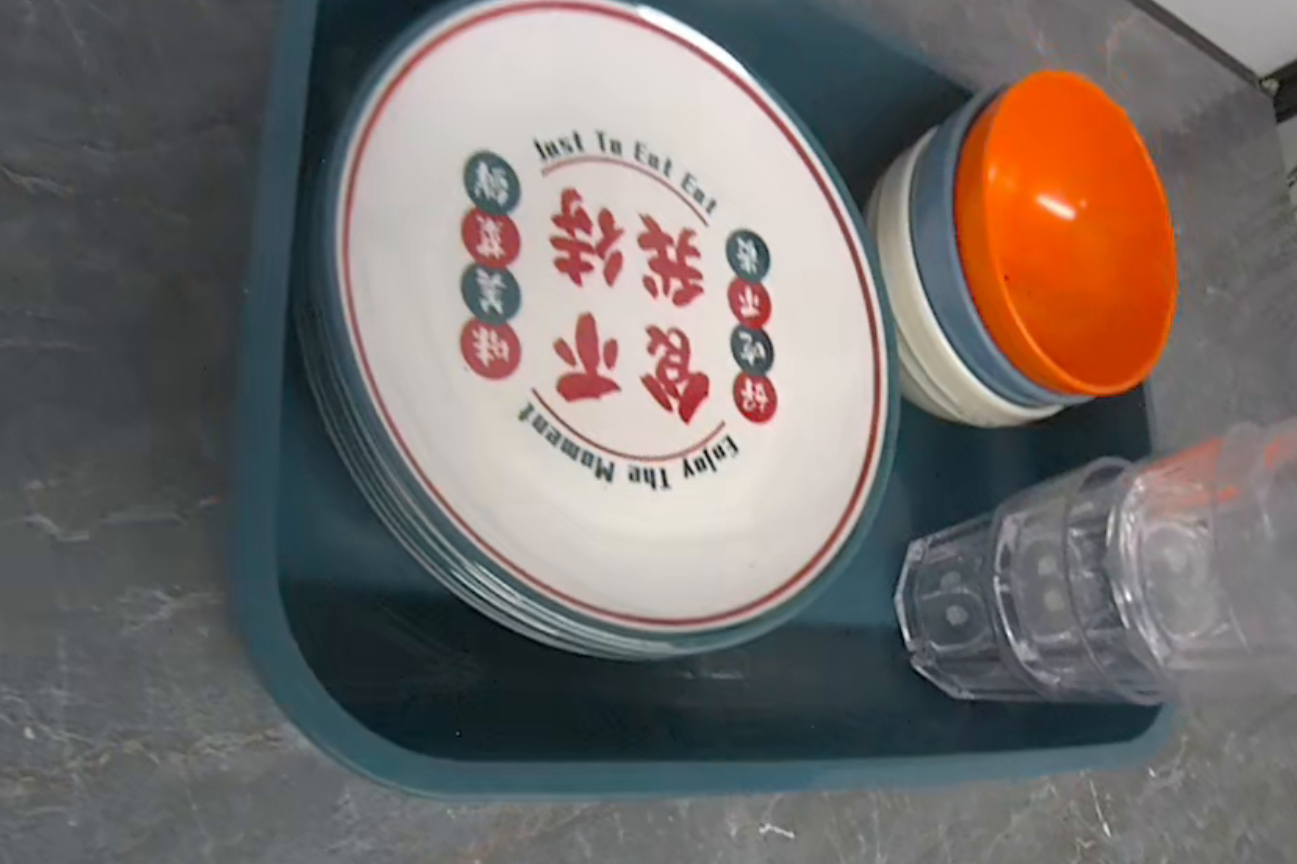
[request] If the image were mistakenly rotated 180 degrees, which side of centre would the orange bowl located at <1067, 229> land on, left or right?
[reply] left
[request] To reach the orange bowl located at <1067, 229> from the image centre, should the gripper move away from or towards the image's right edge?
[reply] towards
